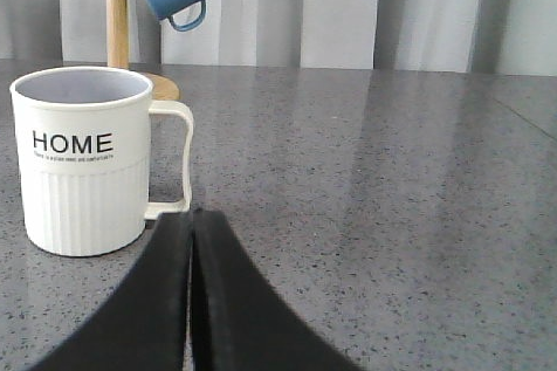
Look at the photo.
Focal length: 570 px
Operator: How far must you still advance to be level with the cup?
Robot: 176 millimetres
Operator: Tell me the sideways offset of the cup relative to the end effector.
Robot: left: 57 millimetres
